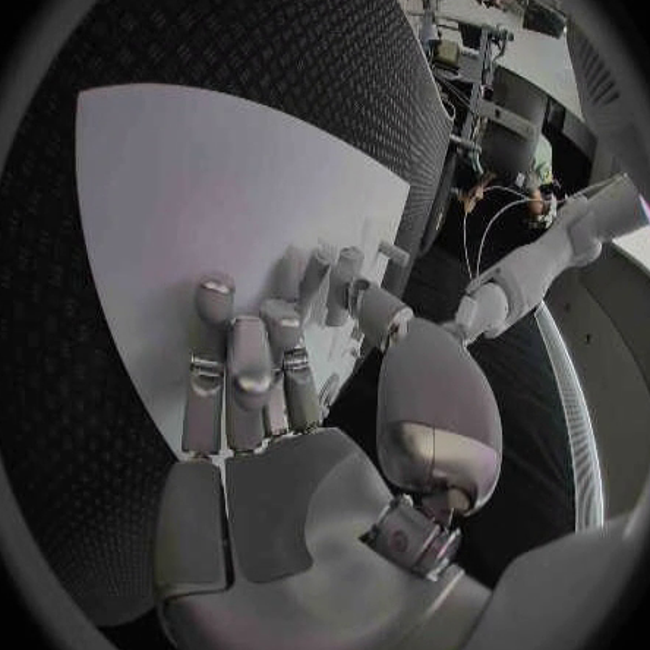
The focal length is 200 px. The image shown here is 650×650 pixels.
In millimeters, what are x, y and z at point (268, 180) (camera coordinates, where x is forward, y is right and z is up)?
(95, -31, 64)

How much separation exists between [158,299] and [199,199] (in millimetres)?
41

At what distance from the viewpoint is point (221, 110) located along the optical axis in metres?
0.058

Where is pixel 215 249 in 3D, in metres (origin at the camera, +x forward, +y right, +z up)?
(0.088, -0.056, 0.030)

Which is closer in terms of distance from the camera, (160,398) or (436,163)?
(160,398)

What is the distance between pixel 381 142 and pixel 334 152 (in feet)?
0.296

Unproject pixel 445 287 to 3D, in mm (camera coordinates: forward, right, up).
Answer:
(1601, 1115, 267)

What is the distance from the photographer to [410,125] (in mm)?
206

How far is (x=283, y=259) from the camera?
0.132 m

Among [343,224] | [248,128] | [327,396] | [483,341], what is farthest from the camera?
[483,341]

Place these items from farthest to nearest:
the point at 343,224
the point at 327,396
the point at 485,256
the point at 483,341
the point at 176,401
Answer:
the point at 485,256 → the point at 483,341 → the point at 327,396 → the point at 343,224 → the point at 176,401

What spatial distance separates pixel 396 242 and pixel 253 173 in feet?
1.090

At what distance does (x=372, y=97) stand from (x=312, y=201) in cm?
10.6

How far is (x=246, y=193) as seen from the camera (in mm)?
88

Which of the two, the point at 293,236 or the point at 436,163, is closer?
the point at 293,236

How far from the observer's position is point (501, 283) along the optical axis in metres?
0.326

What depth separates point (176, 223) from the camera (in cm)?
6.6

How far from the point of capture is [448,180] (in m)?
1.025

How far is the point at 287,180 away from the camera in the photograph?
4.13 inches

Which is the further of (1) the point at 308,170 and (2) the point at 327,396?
(2) the point at 327,396

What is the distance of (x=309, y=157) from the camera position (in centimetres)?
10.9

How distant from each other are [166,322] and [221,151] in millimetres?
71

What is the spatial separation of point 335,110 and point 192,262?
12.6 centimetres
